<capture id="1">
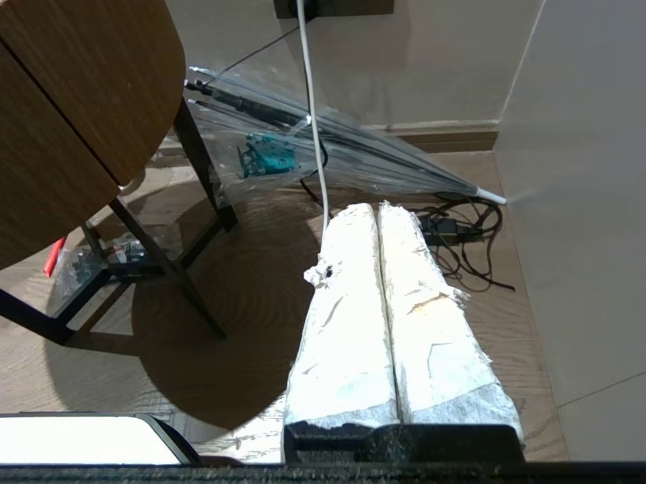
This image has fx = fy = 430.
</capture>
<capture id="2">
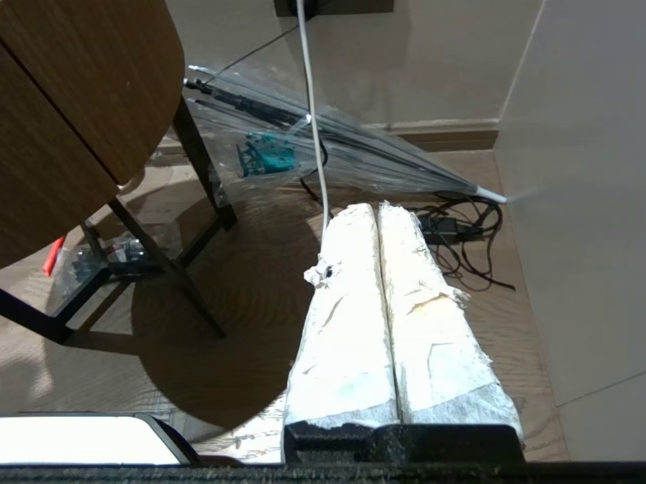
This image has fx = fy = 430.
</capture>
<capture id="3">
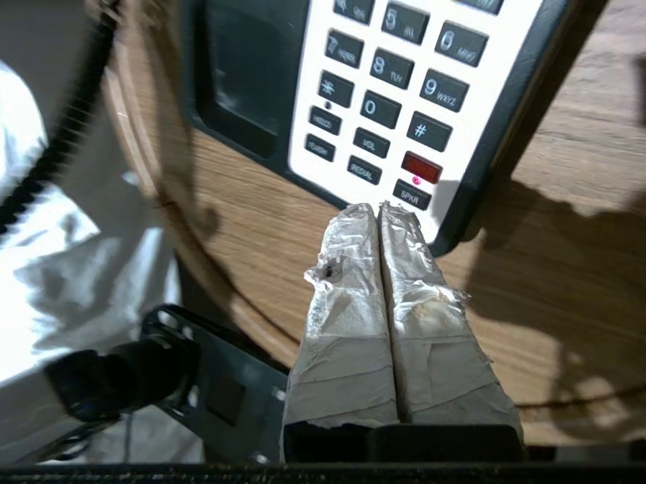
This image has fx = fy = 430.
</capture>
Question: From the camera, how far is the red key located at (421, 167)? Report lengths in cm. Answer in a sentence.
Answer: The red key located at (421, 167) lies at roughly 16 centimeters from the camera.

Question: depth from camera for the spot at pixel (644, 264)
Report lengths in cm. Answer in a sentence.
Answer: From the viewpoint of this photo, the spot at pixel (644, 264) is 16 centimeters away.

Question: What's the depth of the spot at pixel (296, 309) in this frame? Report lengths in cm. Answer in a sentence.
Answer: From the look of it, the spot at pixel (296, 309) is 26 centimeters from the camera.

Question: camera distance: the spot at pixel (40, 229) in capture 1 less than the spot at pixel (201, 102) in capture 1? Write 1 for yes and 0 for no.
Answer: 1

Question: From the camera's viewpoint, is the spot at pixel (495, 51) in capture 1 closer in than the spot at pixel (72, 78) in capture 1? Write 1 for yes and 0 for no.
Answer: 0

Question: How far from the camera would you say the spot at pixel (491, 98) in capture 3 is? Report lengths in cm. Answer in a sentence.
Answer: From the lens, the spot at pixel (491, 98) in capture 3 is about 13 centimeters away.

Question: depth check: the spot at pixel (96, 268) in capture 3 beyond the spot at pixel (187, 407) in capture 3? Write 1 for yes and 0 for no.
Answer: 1

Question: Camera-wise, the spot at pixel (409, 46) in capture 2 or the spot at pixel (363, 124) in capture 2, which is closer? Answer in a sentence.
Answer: When the spot at pixel (409, 46) in capture 2 and the spot at pixel (363, 124) in capture 2 are compared by distance to the camera, the closer is the spot at pixel (409, 46) in capture 2.

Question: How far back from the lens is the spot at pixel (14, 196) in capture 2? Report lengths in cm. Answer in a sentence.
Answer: From where the picture was taken, the spot at pixel (14, 196) in capture 2 is about 29 centimeters away.

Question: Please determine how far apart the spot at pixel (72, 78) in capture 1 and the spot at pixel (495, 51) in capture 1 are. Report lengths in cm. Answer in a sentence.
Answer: Measured point to point, the spot at pixel (72, 78) in capture 1 and the spot at pixel (495, 51) in capture 1 are 63 centimeters apart.

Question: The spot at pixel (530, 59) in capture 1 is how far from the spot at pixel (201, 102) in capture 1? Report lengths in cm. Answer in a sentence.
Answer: The vector from the spot at pixel (201, 102) in capture 1 to the spot at pixel (530, 59) in capture 1 has a length of 54 centimeters.

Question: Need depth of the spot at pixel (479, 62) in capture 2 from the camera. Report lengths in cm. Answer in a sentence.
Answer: The range from the camera to the spot at pixel (479, 62) in capture 2 is 71 centimeters.

